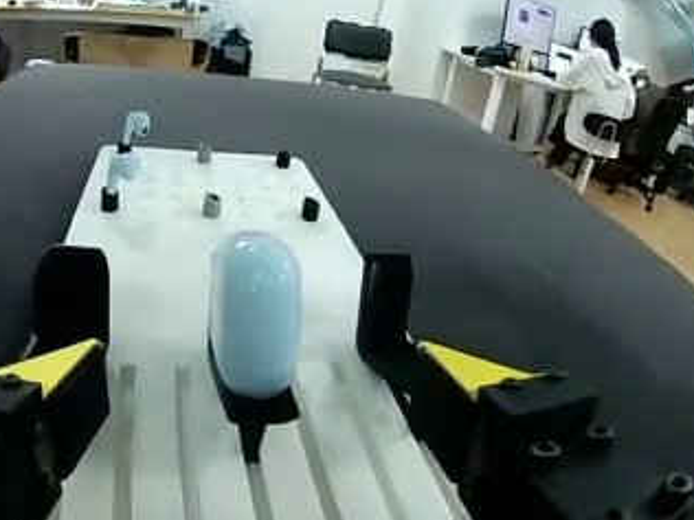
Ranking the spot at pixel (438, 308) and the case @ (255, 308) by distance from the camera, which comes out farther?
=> The spot at pixel (438, 308).
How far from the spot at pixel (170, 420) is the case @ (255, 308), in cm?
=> Approximately 5.5 cm.
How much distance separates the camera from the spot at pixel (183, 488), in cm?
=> Approximately 12.1 cm.
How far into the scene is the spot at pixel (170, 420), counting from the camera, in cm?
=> Approximately 14.1 cm.
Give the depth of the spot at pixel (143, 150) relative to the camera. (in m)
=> Approximately 0.318 m.
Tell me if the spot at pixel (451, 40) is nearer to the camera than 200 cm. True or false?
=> False.
